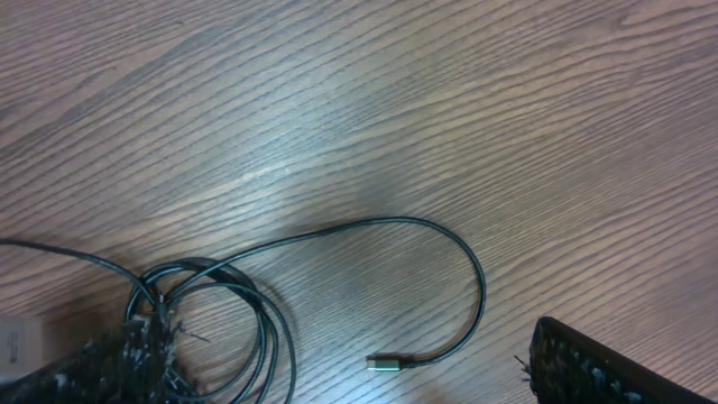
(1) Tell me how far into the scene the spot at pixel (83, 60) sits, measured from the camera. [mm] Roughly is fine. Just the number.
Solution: 284
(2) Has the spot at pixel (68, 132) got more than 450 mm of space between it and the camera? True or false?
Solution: false
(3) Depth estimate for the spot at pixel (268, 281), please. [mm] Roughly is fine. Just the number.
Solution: 309
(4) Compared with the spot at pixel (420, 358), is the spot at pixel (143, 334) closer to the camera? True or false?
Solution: true
